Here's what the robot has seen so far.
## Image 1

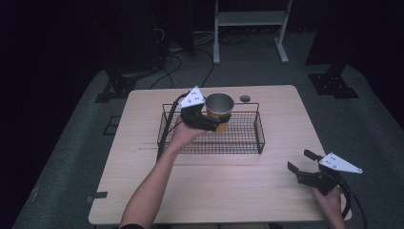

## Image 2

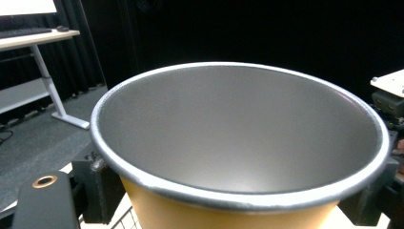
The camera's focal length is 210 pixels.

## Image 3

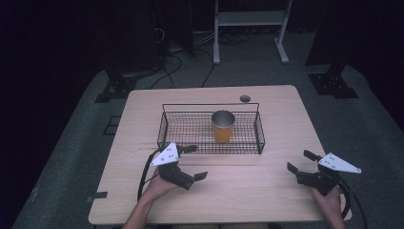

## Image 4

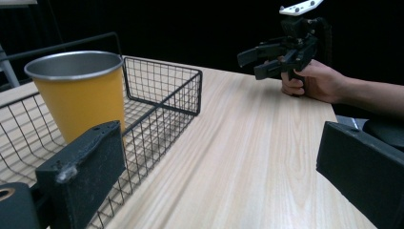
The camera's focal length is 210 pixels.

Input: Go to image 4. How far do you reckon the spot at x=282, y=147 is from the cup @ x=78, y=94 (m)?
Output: 0.25
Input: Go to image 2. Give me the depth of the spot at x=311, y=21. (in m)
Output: 0.92
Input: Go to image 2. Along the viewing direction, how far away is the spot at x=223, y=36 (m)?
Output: 1.17
